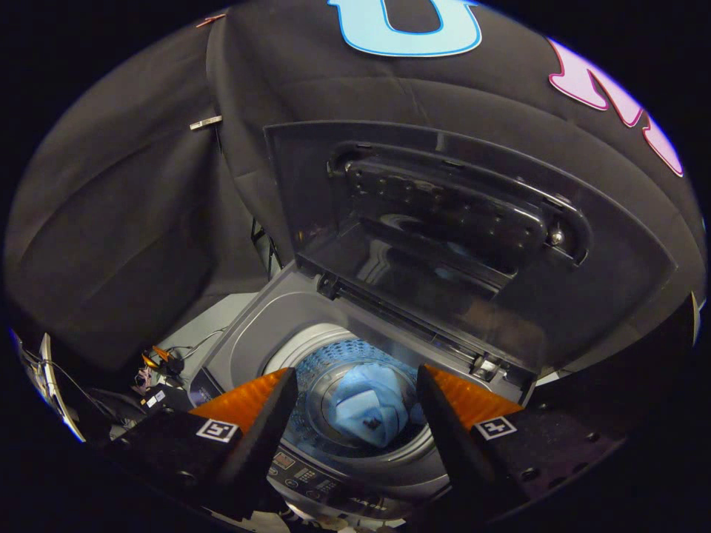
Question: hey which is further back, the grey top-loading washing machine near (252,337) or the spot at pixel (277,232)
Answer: The spot at pixel (277,232)

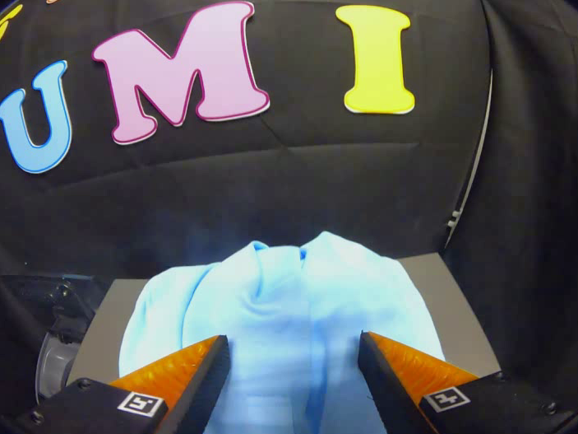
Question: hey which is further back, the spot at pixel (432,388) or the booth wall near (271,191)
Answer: The booth wall near (271,191)

